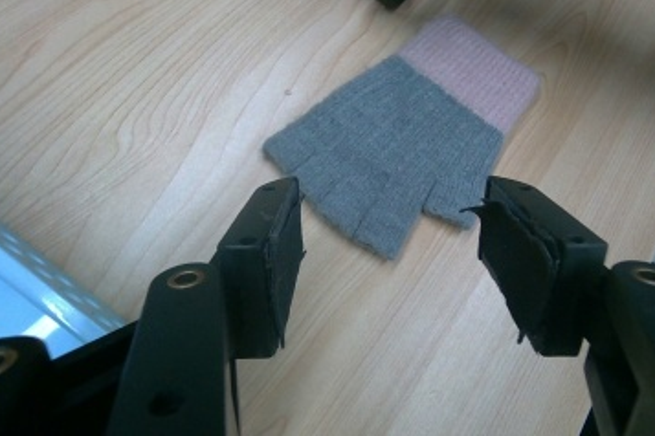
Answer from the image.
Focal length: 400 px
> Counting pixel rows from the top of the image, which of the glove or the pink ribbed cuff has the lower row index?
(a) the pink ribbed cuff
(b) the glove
a
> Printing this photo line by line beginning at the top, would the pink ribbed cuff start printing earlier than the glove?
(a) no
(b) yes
b
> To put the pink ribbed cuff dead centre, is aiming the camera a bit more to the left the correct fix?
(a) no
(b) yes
a
